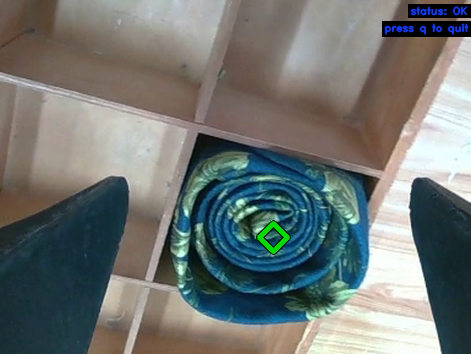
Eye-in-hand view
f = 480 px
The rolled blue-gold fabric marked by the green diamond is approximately 8.3 cm in width.
